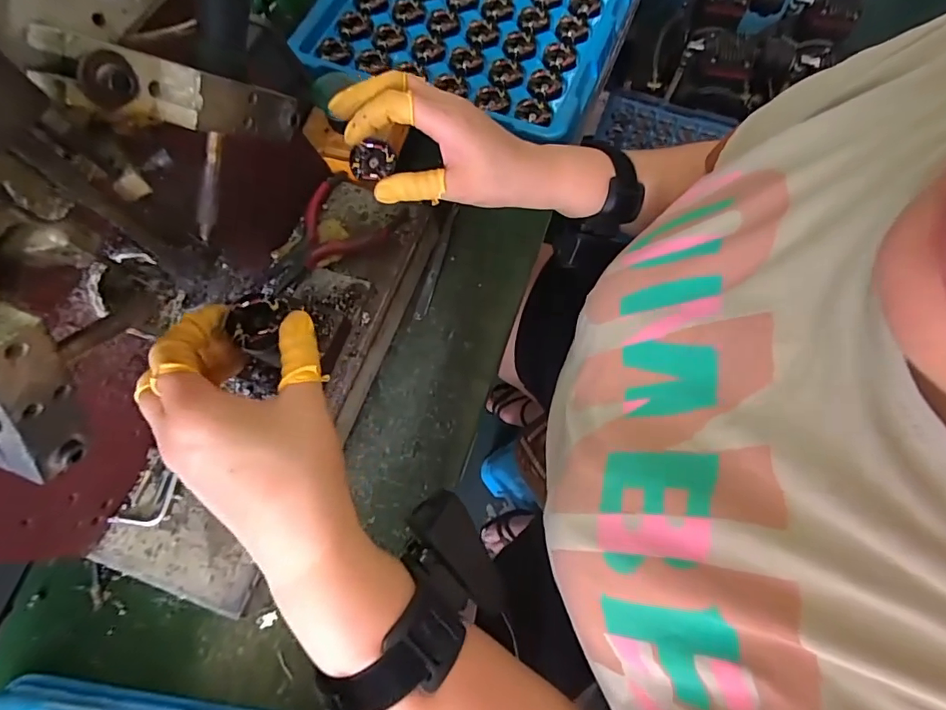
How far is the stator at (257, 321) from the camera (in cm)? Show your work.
Opposite edges: (227, 314), (288, 314)
Real size ~ 3.4 cm
Size in pixels = 288 - 227 = 61 px
Focal length ~ 480 px
Distance = focal length * real size / size in pixels = 480 * 3.4 / 61 = 26.8 cm
